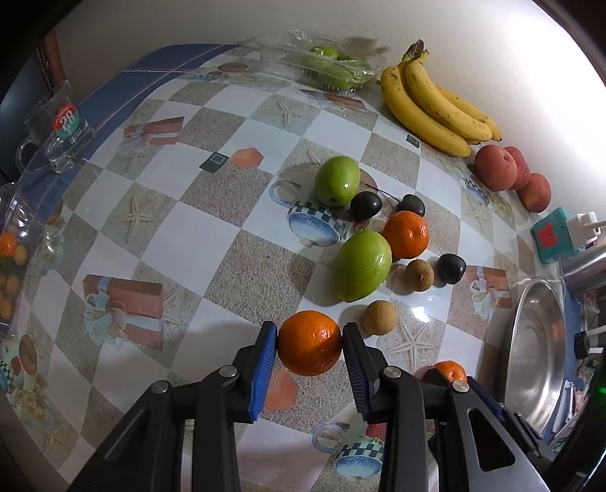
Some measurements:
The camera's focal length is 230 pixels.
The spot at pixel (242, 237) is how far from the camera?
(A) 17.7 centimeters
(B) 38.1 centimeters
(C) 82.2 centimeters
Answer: A
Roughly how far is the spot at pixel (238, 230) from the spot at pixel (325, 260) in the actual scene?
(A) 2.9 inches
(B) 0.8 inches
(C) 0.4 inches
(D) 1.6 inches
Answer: A
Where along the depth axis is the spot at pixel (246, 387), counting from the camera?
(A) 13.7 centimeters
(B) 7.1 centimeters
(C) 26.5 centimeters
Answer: B
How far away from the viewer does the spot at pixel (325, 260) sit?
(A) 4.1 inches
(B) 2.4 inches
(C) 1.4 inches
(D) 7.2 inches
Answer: D
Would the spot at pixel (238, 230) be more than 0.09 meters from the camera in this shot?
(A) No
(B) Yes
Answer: B
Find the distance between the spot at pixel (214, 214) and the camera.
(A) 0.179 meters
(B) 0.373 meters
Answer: A
